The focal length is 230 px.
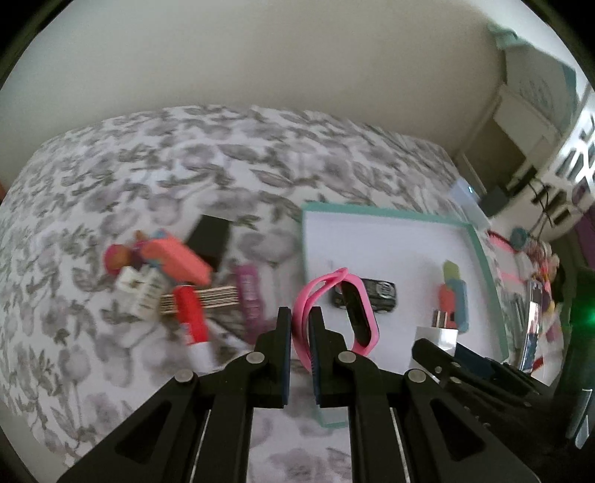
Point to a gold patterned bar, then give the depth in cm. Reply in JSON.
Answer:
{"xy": [208, 299], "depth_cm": 20.4}

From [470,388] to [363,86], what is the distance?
54.6 centimetres

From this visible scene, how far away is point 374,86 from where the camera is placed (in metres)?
0.386

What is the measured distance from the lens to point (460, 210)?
0.358 metres

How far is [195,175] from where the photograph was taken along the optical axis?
29.1 centimetres

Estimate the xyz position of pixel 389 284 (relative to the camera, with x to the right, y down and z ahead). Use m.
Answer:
(0.095, 0.029, 0.221)

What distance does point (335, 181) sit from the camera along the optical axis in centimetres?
32.4

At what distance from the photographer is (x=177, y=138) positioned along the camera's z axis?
32.9 centimetres

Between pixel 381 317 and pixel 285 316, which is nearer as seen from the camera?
pixel 285 316

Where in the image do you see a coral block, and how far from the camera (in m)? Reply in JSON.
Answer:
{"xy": [179, 256], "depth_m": 0.186}

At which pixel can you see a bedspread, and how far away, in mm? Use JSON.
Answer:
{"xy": [186, 156], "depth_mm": 295}

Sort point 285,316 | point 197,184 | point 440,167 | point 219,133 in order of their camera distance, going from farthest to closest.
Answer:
1. point 440,167
2. point 219,133
3. point 197,184
4. point 285,316

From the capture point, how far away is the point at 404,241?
0.288 meters

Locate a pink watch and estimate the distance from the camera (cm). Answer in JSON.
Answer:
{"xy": [335, 308], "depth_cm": 23.1}

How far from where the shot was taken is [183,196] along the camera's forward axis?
272 mm

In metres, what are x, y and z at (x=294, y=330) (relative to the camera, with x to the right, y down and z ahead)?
(-0.001, 0.039, 0.115)

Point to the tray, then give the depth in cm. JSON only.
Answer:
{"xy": [483, 260], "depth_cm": 27.4}

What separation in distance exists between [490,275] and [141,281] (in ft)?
1.476

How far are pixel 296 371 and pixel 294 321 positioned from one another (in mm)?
113

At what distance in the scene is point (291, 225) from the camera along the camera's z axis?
0.900 feet

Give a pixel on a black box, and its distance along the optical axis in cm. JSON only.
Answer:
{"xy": [210, 238], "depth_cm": 22.0}

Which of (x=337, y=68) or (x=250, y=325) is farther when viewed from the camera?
(x=337, y=68)

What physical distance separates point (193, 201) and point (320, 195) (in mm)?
170
